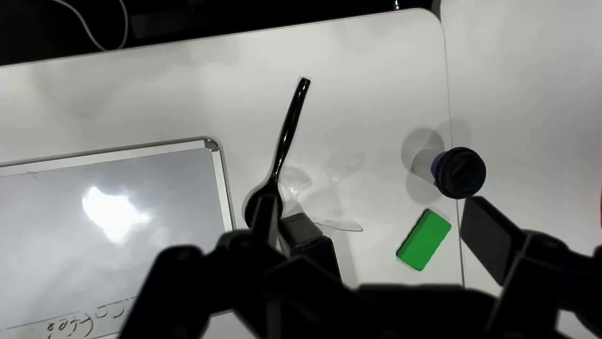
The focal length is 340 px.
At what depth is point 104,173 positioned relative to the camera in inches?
18.86

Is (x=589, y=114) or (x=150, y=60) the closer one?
(x=150, y=60)

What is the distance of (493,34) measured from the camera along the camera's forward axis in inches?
23.33

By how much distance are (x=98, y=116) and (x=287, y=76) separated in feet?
0.878

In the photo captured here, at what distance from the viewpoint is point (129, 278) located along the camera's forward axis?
512mm

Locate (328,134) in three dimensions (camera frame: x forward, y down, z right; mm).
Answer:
(552, -58, 41)

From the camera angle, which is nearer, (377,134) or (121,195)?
(121,195)

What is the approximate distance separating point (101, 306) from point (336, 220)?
381 mm

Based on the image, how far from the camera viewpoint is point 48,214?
47.4 centimetres

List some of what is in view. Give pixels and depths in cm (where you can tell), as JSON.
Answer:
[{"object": "cup", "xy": [424, 165]}, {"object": "lid", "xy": [459, 173], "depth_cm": 50.3}]

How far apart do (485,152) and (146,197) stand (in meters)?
0.581

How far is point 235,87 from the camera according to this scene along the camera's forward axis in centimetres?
50.5

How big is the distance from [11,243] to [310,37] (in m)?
0.507

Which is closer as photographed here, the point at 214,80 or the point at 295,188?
the point at 214,80

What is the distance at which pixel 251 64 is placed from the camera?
1.654ft

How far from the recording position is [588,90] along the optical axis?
667 mm

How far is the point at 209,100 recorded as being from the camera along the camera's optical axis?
0.499 m

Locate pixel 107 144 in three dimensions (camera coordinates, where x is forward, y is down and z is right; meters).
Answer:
(0.477, -0.036, -0.271)
